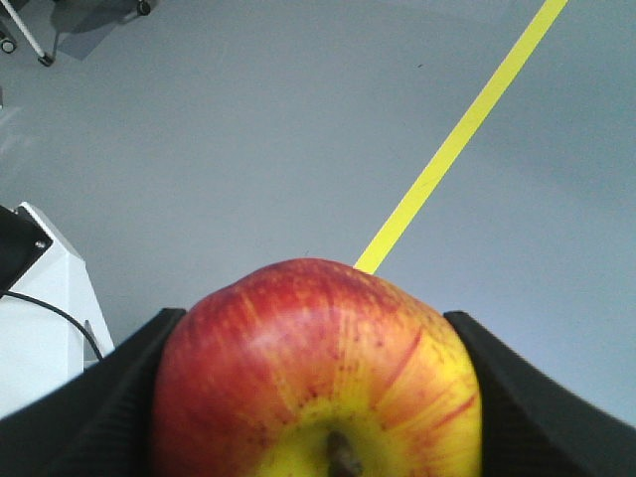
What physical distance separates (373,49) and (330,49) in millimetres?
159

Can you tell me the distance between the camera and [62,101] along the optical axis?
2093 mm

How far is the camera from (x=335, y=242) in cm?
131.5

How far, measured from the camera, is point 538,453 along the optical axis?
7.2 centimetres

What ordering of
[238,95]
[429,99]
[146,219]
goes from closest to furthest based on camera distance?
[429,99] < [146,219] < [238,95]

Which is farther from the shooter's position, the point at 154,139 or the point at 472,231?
the point at 154,139

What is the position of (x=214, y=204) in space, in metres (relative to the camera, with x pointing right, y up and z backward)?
(-0.318, 0.058, -1.523)

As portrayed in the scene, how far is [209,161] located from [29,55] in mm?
1414

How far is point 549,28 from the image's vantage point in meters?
1.411

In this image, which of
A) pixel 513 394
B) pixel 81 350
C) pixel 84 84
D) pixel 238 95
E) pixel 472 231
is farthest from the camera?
pixel 84 84

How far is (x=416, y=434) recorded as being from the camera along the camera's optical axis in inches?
3.58

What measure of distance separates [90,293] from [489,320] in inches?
33.34

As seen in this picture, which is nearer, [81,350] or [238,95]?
[81,350]

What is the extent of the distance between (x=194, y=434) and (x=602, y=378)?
1.089 m

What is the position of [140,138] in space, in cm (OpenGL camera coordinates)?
(-64.2, 30.8, -180.0)

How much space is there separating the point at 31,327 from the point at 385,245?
0.895m

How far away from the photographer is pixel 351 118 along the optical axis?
1.507 metres

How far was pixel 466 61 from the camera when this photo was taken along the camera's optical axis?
4.789 ft

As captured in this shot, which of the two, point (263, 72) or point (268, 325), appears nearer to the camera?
point (268, 325)

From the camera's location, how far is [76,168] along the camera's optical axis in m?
1.846

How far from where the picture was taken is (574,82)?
1.298 m

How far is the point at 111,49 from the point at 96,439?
7.870 ft

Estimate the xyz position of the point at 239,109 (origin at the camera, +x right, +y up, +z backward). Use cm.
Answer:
(-26.5, 39.1, -170.1)
